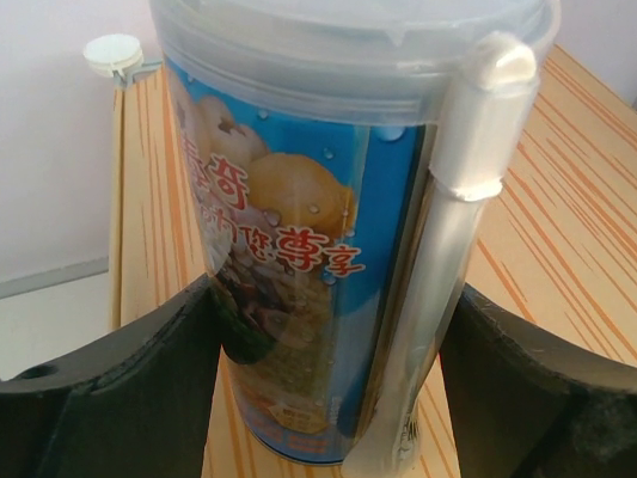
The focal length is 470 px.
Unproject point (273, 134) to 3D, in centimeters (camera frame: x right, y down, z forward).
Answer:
(-0.6, -1.5, 6.6)

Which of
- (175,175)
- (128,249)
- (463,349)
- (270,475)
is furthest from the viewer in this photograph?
(175,175)

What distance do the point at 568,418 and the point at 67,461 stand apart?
67 mm

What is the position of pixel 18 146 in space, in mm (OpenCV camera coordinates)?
(-288, -89, 452)

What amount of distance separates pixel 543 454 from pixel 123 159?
0.242m

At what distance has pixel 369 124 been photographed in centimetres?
6.2

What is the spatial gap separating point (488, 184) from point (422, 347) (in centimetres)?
4.3

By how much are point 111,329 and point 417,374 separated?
0.134 m

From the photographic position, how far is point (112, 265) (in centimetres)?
20.8

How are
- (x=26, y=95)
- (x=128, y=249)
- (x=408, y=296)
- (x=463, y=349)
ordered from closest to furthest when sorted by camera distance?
(x=408, y=296) → (x=463, y=349) → (x=128, y=249) → (x=26, y=95)

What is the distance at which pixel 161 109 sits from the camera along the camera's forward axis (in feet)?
0.928

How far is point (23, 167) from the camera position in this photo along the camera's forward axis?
0.471 meters

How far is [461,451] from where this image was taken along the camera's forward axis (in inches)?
4.57

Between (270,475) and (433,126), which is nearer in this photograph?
(433,126)

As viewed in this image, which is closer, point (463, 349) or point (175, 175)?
point (463, 349)

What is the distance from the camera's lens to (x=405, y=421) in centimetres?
12.3

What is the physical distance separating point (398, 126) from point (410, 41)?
0.036 ft

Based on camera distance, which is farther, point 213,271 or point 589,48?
point 589,48

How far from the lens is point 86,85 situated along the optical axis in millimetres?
428

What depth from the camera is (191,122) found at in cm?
7.4

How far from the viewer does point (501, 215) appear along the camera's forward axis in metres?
0.227

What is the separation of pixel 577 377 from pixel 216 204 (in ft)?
0.208

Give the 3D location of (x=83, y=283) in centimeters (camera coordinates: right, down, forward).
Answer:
(-28.0, 5.3, 56.3)
